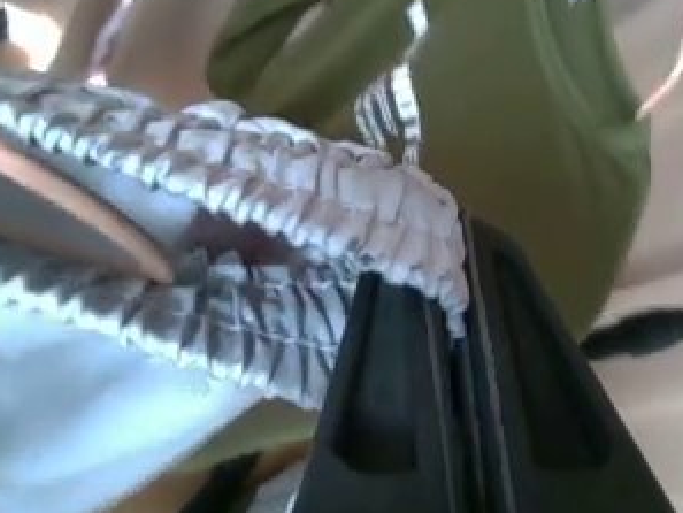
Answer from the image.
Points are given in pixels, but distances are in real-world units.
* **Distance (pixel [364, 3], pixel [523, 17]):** 21 cm
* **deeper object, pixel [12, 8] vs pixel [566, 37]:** pixel [12, 8]
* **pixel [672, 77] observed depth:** 50 cm
